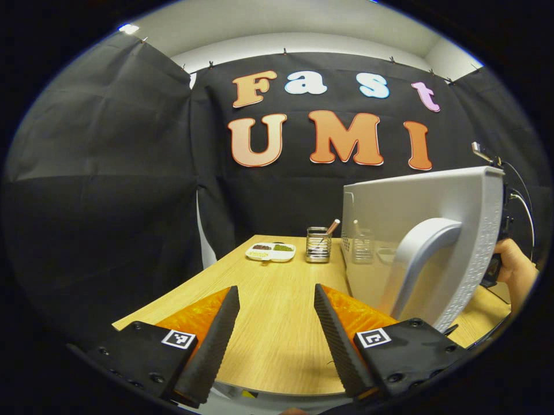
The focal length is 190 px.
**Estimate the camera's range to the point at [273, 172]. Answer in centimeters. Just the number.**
90.1

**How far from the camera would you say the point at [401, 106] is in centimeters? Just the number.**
70.4

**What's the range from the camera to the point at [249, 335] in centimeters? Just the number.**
20.6

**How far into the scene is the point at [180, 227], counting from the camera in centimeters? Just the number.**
83.5

